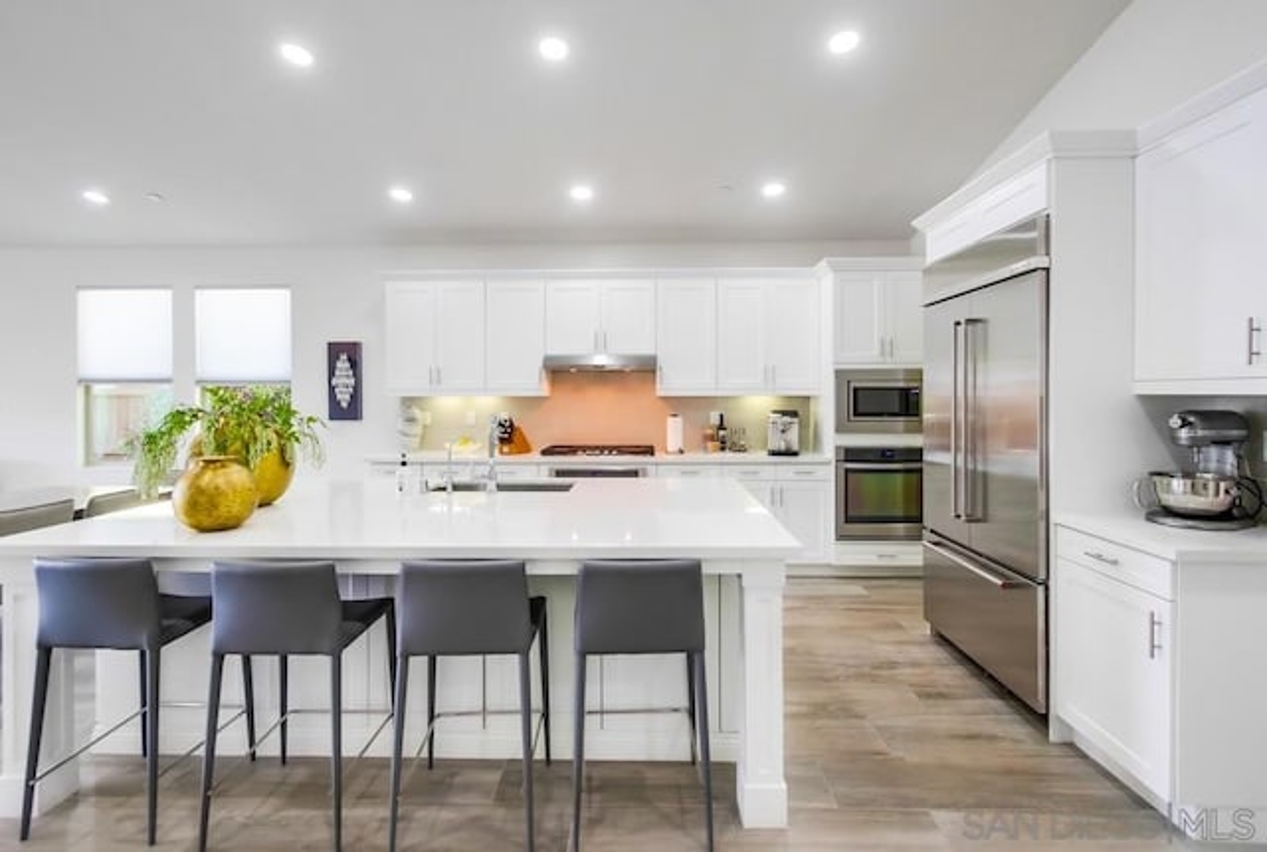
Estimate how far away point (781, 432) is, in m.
5.305
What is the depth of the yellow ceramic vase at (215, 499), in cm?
224.2
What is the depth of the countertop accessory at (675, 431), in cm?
561.3
